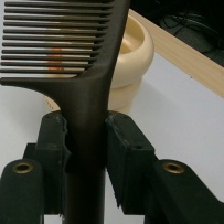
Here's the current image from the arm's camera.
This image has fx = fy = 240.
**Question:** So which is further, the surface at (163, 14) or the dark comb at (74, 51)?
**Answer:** the surface at (163, 14)

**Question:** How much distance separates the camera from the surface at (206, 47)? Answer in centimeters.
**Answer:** around 170.8 centimeters

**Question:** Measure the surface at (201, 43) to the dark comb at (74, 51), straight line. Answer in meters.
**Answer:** around 1.785 meters

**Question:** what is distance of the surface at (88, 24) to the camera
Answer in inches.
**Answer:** around 3.9 inches

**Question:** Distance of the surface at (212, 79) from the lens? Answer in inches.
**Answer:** around 16.3 inches

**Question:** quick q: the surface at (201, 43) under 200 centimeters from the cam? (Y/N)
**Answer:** Y

